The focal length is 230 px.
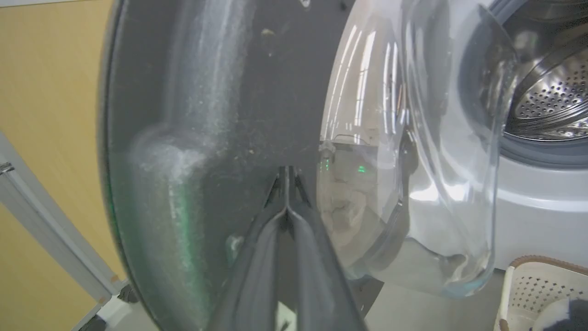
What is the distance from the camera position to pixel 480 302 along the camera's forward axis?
19.06 inches

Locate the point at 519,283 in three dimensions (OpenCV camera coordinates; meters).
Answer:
(0.456, 0.246, 0.417)

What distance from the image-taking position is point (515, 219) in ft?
1.422

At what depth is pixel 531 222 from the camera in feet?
1.377

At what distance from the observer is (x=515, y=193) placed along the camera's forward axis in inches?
16.75

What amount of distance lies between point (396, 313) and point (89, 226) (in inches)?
27.73

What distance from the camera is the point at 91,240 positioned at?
46.0 cm

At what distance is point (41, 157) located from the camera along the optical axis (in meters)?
0.400

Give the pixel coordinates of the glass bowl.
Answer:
(413, 161)

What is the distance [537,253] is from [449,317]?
23.0cm

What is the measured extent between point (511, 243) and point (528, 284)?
0.270 ft

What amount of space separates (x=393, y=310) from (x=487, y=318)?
0.194 meters

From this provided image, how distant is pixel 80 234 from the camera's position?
44.6cm

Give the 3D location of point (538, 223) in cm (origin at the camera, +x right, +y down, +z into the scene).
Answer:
(48.7, 12.6, 41.4)

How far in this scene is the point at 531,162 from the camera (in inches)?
15.42
